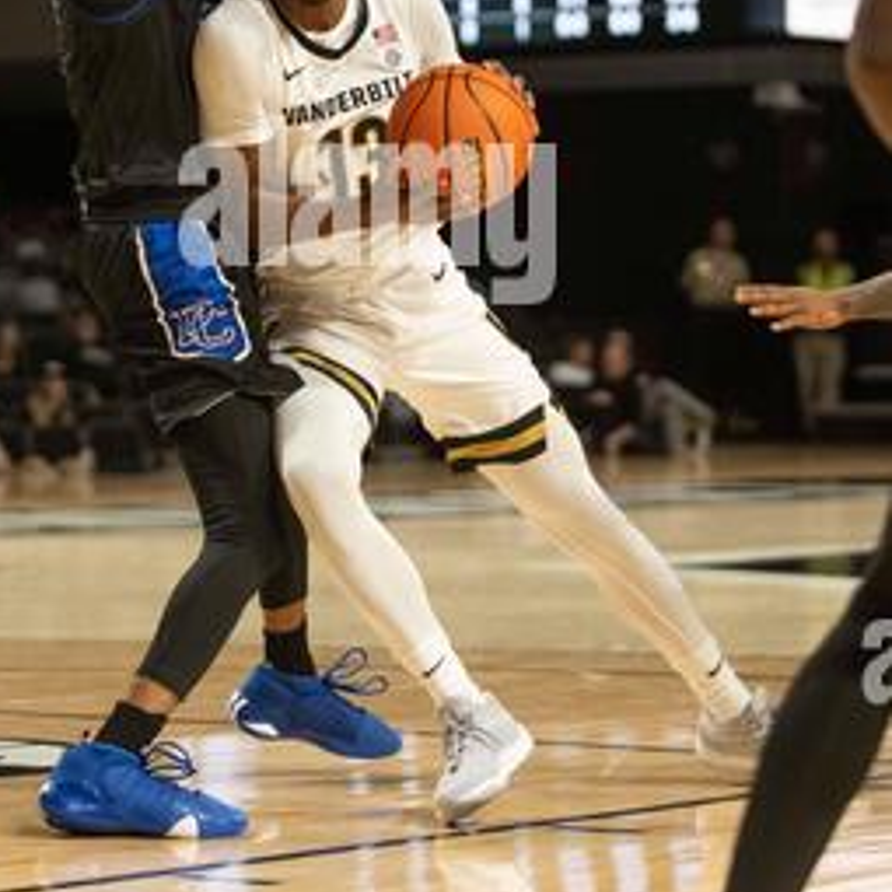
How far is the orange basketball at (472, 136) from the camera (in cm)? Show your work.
Opposite edges: (387, 132), (538, 132)
Actual size ≈ 28.0 cm
Size in the image = 538 − 387 = 151 px
Focal length ≈ 3400 px
Depth = focal length × actual size ÷ size in the image = 3400 × 28.0 ÷ 151 = 630.5 cm
